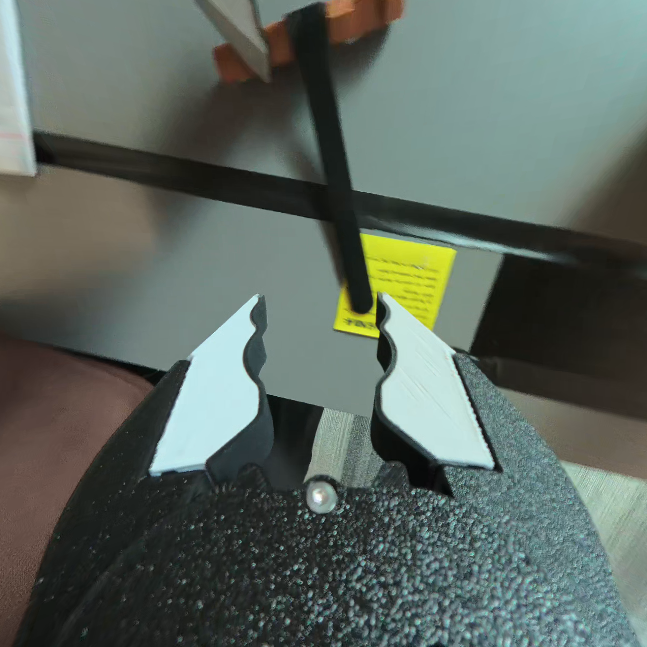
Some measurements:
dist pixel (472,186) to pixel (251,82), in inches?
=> 6.8
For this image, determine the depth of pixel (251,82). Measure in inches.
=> 7.5
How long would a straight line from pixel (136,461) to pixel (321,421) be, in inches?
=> 41.9
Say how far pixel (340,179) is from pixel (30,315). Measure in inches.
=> 12.2
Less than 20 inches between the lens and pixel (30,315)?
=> Yes.
